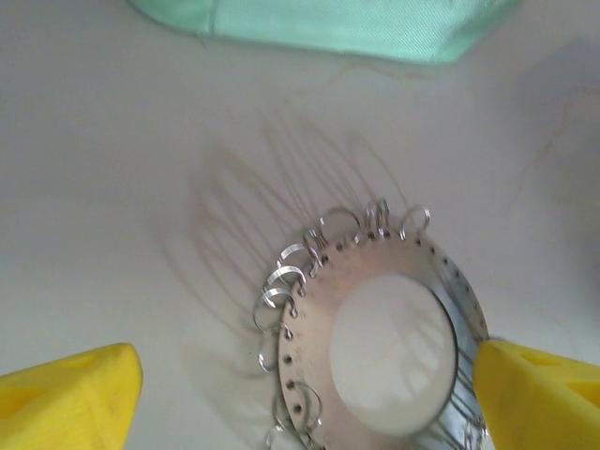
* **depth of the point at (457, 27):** 232 mm
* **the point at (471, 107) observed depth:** 279 mm
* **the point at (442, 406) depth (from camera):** 207 mm
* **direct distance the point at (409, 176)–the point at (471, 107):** 92 mm
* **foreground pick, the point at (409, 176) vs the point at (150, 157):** the point at (150, 157)
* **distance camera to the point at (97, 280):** 159 mm
